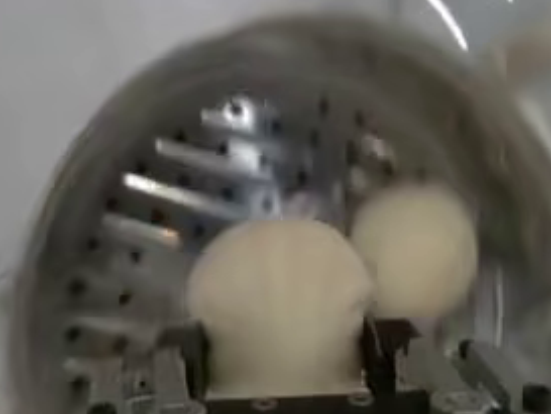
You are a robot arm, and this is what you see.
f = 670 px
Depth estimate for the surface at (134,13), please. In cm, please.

50.9 cm

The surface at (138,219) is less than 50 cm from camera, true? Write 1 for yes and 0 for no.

1

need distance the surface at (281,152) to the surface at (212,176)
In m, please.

0.043 m

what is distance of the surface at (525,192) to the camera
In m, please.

0.378 m

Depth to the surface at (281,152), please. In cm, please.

37.7 cm

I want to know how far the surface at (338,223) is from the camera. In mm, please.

386 mm

